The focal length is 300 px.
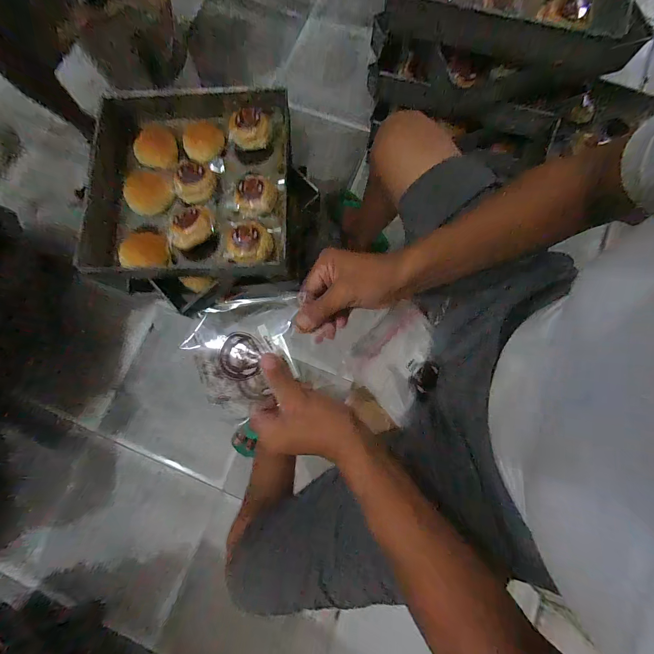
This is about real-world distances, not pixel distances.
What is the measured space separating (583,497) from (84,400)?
1132mm

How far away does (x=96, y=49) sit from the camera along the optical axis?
2.708 ft

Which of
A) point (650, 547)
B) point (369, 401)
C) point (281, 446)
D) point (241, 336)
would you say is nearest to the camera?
point (650, 547)

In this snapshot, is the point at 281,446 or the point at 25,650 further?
the point at 25,650

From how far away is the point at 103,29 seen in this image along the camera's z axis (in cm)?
80.3

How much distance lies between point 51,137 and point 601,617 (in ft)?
5.236

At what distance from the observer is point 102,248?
63.9 cm

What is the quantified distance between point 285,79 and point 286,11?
0.235 metres

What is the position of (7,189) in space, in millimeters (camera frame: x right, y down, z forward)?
(-1051, -451, 997)

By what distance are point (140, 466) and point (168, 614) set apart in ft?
1.229

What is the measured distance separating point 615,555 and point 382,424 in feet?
1.101

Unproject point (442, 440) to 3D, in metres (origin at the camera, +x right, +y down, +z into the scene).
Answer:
(0.158, 0.156, 0.416)

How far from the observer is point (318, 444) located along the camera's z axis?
1.021 feet

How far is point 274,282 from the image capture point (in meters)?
0.687

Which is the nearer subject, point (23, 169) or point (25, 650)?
point (25, 650)

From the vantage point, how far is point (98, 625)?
76.2 centimetres

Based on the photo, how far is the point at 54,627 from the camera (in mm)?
734

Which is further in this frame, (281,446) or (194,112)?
(194,112)

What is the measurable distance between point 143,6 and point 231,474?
4.188 ft

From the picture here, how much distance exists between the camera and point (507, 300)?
39.1 centimetres

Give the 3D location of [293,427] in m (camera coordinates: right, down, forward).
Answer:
(-0.034, 0.103, 0.311)

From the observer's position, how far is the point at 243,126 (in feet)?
2.250

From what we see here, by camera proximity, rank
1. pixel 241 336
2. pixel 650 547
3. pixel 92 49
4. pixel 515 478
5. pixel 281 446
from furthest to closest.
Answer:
1. pixel 92 49
2. pixel 241 336
3. pixel 281 446
4. pixel 515 478
5. pixel 650 547
